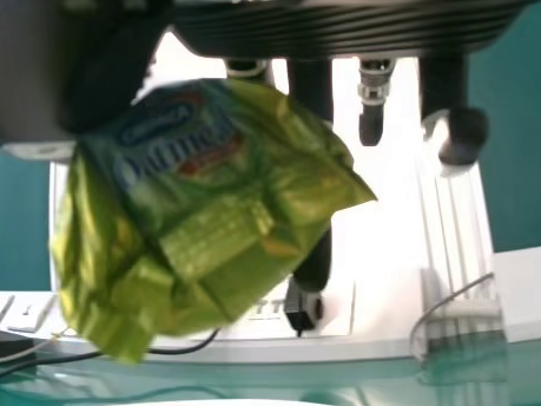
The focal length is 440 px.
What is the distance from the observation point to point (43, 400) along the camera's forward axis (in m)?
0.41

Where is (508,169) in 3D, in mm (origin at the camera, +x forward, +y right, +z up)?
(526, 310, 42)

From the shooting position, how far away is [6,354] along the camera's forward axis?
57.7 cm

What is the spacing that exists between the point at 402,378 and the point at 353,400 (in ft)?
0.22

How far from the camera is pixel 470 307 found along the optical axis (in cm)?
48.7

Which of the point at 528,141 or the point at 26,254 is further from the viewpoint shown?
the point at 26,254

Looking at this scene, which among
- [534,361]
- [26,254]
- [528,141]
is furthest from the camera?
[26,254]

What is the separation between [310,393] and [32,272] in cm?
70.8

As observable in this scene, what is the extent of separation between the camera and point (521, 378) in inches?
11.85

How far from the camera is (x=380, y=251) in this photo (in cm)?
59.1

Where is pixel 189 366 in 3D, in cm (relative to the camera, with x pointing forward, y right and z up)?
(53.4, -10.4, -20.2)

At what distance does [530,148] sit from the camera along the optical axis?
1.687 ft

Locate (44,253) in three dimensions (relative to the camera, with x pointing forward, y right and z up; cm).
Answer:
(84.6, -45.8, -10.4)

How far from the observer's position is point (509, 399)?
0.866ft

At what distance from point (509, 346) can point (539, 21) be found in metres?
0.44

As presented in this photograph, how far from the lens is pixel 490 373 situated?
33.4cm

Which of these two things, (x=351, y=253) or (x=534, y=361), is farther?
(x=351, y=253)

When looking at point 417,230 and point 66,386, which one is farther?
point 417,230

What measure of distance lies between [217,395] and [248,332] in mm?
140

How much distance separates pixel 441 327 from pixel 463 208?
0.16 m

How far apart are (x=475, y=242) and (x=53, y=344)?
0.65 meters

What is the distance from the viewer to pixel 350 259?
60.3cm

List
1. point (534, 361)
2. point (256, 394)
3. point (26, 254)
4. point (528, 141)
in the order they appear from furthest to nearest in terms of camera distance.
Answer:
point (26, 254), point (528, 141), point (256, 394), point (534, 361)
